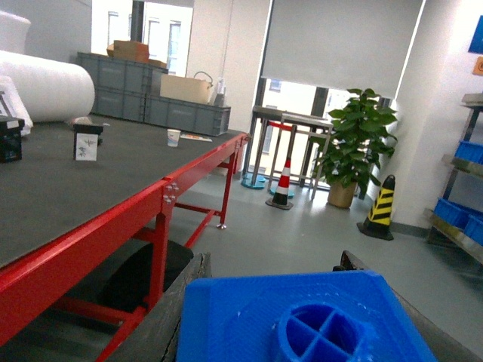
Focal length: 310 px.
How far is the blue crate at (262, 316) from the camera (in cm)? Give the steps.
Real size ≈ 4.6 cm
Opposite edges: (182, 316), (407, 316)
Size in the image = 407 - 182 = 225 px
Distance = focal length · real size / size in the image = 310 · 4.6 / 225 = 6.3 cm
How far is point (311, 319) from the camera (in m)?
0.063
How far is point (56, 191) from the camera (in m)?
0.826
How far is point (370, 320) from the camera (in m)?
0.062
